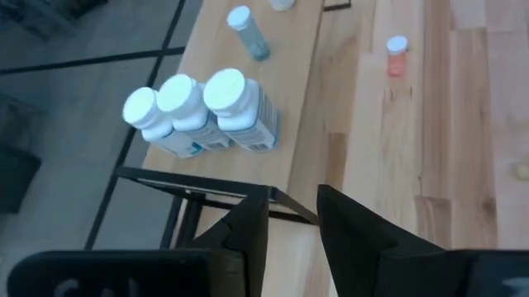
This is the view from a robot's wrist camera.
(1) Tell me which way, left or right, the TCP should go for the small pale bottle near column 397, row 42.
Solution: Pretty sure it's right.
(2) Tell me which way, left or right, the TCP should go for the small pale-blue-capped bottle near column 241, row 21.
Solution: Pretty sure it's left.
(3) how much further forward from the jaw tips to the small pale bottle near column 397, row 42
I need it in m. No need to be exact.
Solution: 0.30 m ahead.
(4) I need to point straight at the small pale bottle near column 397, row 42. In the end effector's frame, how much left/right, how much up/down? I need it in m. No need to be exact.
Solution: The gripper should go 0.17 m right and 0.07 m up.
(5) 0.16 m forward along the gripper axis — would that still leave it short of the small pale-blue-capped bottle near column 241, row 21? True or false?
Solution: true
